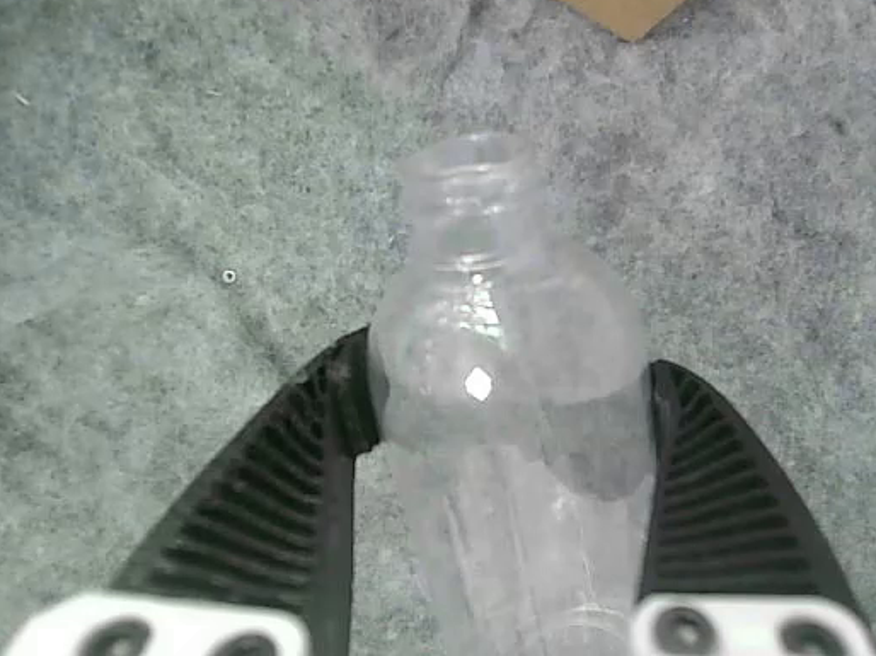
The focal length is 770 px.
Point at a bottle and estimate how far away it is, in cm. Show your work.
Pixel: (507, 348)
Endpoints: (377, 406), (645, 387)
Size in the image = sqrt((645 - 377)^2 + (406 - 387)^2) = 269 px
Real size ≈ 4.5 cm
Depth = focal length * real size / size in the image = 770 * 4.5 / 269 = 12.9 cm
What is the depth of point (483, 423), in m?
0.13
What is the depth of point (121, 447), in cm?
15.7
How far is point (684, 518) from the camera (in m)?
0.09
